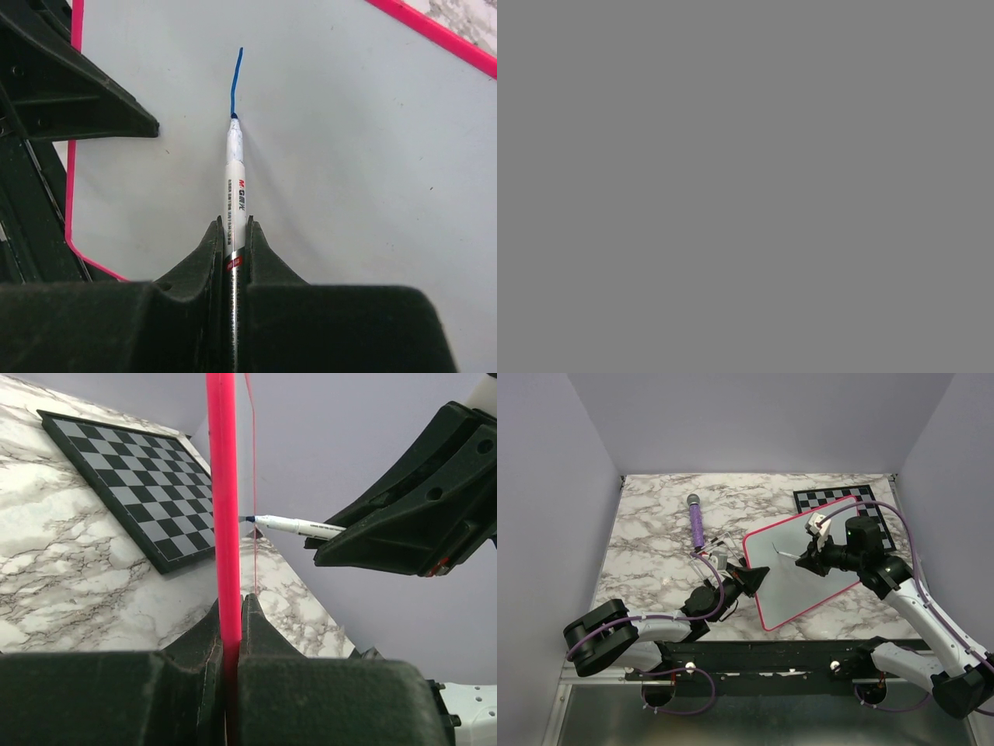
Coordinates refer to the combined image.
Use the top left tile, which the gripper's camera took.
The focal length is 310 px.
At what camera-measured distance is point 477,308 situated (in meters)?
0.206

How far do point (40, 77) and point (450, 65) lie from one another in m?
0.207

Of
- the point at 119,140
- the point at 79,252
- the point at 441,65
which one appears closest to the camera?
the point at 441,65

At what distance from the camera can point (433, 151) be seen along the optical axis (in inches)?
6.05

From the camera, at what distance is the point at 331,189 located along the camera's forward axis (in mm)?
181

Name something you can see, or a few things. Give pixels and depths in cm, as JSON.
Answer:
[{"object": "white marker", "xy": [235, 186], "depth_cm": 13.7}, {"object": "board", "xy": [357, 156], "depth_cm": 16.5}]

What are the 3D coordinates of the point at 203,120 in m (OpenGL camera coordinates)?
(-0.027, 0.038, -0.174)

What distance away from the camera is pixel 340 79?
145 mm

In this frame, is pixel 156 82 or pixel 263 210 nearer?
pixel 156 82

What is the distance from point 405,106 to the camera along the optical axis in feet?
0.474

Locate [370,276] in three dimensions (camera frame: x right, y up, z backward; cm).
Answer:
(8.4, -6.2, -21.2)

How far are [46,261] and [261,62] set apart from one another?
0.365 metres

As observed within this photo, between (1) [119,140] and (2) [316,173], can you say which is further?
(1) [119,140]

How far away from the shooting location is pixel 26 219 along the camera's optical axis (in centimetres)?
37.7

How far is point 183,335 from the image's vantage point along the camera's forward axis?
48mm

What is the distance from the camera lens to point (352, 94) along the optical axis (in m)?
0.147

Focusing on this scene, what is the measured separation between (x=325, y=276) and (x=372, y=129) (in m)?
0.116

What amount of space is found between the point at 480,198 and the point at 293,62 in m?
0.124
